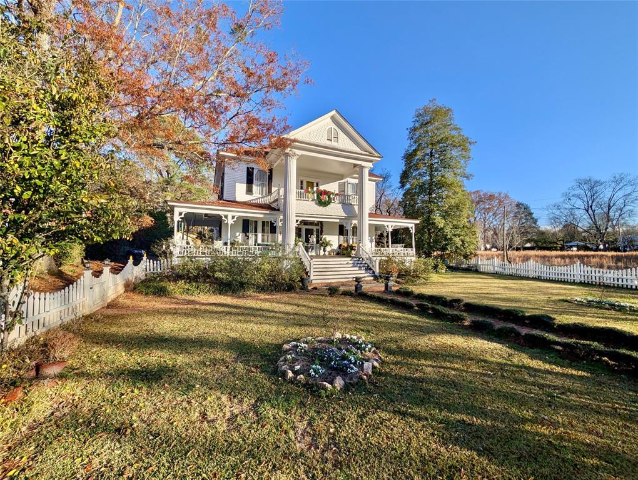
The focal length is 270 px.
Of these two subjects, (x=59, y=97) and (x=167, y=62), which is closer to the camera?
(x=59, y=97)

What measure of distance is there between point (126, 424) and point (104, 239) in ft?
9.47

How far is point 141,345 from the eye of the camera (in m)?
5.05

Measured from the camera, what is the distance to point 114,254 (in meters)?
19.6

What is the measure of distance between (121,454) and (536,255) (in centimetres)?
3213

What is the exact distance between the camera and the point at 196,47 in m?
9.70

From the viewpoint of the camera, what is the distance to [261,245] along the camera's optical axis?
17109mm

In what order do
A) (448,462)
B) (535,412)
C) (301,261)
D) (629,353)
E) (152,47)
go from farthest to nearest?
(301,261) → (152,47) → (629,353) → (535,412) → (448,462)

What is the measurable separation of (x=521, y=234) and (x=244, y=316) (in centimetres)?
6011

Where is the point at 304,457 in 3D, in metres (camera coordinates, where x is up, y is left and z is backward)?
(-2.02, 0.13, -2.47)

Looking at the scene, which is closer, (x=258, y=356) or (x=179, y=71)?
(x=258, y=356)

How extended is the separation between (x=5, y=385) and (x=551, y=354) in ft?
27.4

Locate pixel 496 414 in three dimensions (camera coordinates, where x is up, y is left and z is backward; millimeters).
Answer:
(-2025, -2069, -3088)

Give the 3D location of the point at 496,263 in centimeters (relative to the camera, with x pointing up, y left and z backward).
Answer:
(-172, -1309, -1953)

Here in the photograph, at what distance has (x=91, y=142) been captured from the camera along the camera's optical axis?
149 inches

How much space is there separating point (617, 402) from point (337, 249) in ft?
55.7

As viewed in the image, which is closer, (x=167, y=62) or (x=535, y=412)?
(x=535, y=412)

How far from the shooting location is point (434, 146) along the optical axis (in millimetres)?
22797

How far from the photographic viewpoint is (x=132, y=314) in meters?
7.41

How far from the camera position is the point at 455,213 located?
22109 mm

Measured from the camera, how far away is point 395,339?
5.64 m

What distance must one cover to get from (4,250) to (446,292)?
12.8 meters

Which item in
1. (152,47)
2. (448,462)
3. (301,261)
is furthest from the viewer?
(301,261)
